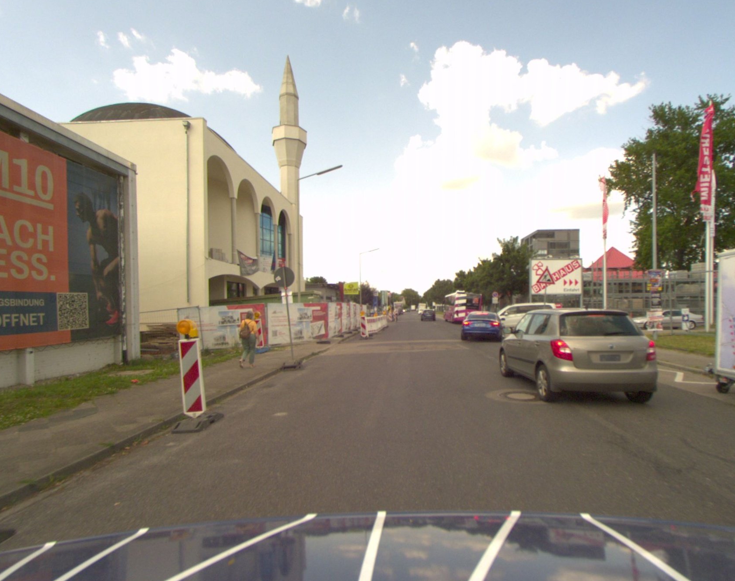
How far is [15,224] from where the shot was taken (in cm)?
1166

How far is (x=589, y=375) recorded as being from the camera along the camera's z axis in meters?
5.05

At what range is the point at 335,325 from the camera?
68.5ft

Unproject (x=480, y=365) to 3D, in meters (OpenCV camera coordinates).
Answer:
(3.39, 2.26, 11.63)

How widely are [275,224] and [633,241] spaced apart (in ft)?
115

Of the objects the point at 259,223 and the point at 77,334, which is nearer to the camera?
the point at 77,334

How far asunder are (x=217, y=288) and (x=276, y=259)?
7545 mm

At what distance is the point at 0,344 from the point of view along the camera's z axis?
36.2 ft

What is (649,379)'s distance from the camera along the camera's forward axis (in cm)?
476

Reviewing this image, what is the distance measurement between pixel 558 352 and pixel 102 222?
15.8 metres

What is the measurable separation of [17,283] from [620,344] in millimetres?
14736

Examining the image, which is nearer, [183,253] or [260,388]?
[260,388]

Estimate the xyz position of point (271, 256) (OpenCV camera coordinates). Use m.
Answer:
(-8.68, -3.05, 36.72)

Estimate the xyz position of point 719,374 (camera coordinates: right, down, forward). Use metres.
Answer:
(5.96, 1.42, 6.39)

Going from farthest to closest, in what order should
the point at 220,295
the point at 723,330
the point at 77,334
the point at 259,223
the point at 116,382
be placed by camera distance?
1. the point at 259,223
2. the point at 220,295
3. the point at 77,334
4. the point at 116,382
5. the point at 723,330

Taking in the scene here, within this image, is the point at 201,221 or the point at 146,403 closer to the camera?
the point at 146,403

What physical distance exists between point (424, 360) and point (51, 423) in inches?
383

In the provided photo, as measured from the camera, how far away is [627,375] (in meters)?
4.79

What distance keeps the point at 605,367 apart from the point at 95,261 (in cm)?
1593

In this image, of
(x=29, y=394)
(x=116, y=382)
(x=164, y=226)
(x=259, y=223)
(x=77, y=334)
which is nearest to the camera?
(x=116, y=382)

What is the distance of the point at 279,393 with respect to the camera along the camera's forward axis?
8.38m

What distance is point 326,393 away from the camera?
7988 millimetres

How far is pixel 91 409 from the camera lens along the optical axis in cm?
700
